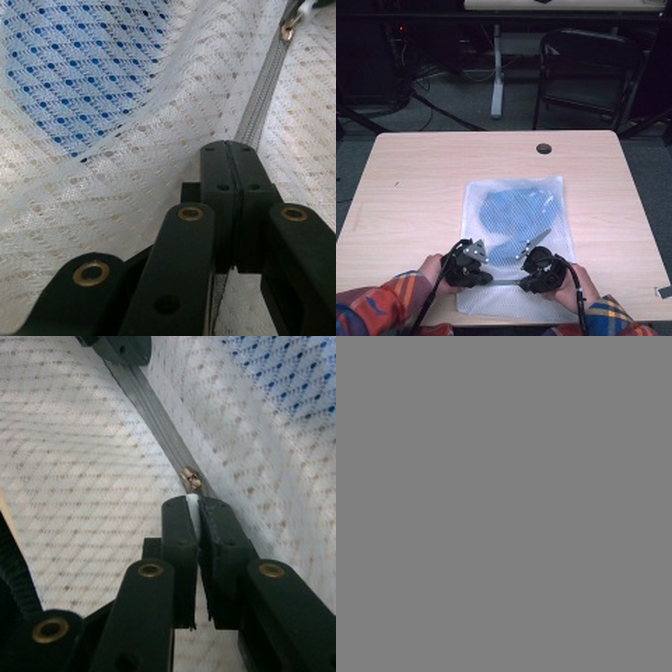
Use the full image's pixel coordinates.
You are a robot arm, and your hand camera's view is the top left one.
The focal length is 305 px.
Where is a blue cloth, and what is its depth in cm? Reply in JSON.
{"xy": [81, 69], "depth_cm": 10.3}
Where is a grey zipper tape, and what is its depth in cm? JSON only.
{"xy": [262, 98], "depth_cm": 11.1}
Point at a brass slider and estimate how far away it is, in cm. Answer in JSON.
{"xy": [290, 27], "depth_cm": 12.1}
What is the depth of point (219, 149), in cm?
9.7
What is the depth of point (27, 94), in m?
0.10
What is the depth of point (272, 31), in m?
0.12
